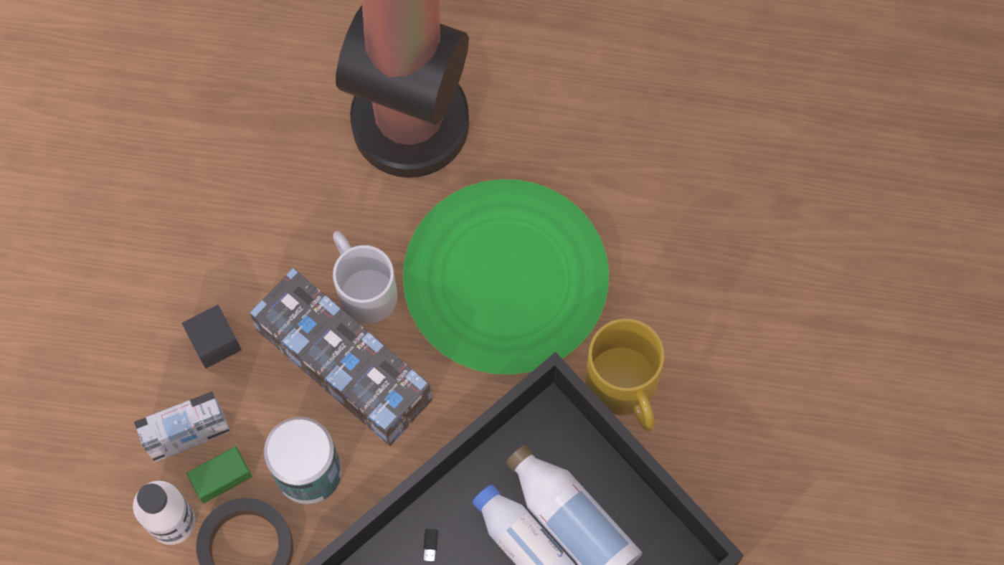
The bottle seen at (x=518, y=531) — depth?
A) 0.70 m
B) 2.03 m
C) 1.19 m
B)
please estimate depth for the block seen at (x=219, y=475)
A) 4.06 m
B) 2.07 m
B)
In this picture, how far from the camera is the USB stick seen at (x=430, y=544)?
A) 2.06 m
B) 4.38 m
A)
